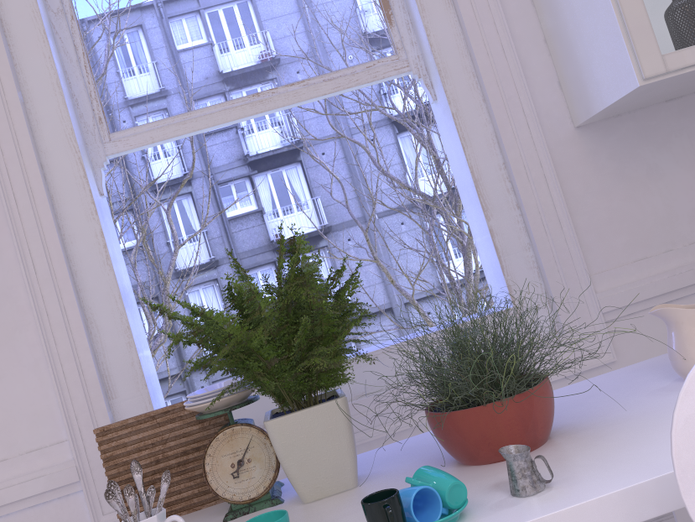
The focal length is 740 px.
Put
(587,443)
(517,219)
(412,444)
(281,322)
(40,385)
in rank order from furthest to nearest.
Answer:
(517,219), (40,385), (412,444), (281,322), (587,443)

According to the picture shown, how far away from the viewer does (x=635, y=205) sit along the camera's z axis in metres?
2.10

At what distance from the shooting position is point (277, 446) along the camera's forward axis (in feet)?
4.57

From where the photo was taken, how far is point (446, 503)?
1071 millimetres

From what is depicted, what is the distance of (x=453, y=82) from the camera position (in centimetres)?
212

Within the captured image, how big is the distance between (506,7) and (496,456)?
1349 mm

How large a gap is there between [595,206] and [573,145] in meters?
0.18

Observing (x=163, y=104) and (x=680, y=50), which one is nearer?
(x=680, y=50)

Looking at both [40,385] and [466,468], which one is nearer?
[466,468]

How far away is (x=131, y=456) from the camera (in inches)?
64.2

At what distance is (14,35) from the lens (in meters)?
2.02

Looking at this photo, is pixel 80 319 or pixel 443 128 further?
pixel 443 128

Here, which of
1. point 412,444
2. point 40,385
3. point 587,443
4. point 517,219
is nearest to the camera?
point 587,443

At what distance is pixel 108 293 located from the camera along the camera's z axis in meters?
1.99

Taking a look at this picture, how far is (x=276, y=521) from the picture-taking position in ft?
3.78

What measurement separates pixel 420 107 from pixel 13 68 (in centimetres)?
229

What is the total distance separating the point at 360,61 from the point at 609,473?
1.49m

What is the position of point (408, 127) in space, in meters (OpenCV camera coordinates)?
(0.31, -0.68, 3.77)

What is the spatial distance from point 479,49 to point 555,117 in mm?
288

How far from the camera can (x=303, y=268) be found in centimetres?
139

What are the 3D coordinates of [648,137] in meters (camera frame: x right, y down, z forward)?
(0.85, -0.35, 2.12)

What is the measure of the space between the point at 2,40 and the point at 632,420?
71.0 inches

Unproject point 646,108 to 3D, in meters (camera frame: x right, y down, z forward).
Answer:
(0.85, -0.43, 2.12)
